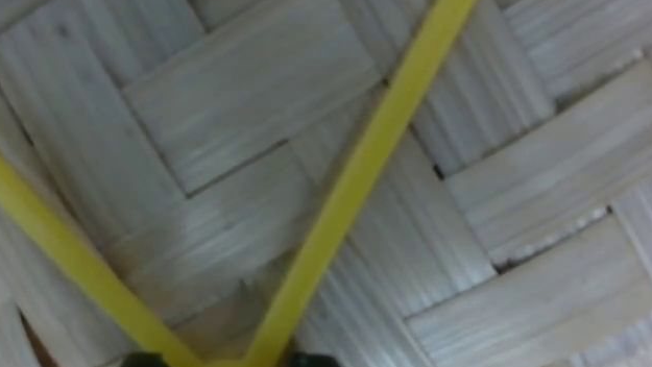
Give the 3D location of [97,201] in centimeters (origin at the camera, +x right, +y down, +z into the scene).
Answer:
(-2.8, 0.2, 11.2)

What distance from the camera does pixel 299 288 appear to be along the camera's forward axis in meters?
0.12

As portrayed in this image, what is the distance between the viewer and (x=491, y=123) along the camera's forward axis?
0.12 meters

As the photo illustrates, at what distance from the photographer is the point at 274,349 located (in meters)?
0.12

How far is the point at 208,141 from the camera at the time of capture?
0.362 feet

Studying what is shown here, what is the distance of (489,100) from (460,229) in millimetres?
16

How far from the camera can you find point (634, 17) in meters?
0.12

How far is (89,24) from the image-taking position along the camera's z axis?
10.7 centimetres

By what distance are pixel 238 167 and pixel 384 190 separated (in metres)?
0.02

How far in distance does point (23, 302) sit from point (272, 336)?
0.03m

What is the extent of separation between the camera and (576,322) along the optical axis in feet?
0.41

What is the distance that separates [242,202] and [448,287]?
2.8 cm

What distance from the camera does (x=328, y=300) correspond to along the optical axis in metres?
0.12

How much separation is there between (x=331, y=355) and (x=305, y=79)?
0.04 m

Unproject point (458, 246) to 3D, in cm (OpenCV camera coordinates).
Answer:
(1.6, 0.8, 11.8)

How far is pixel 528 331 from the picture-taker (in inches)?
4.88

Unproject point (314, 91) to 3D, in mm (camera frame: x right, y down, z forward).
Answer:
(-1, -11, 110)

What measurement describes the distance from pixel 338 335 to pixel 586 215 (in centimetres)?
3.4
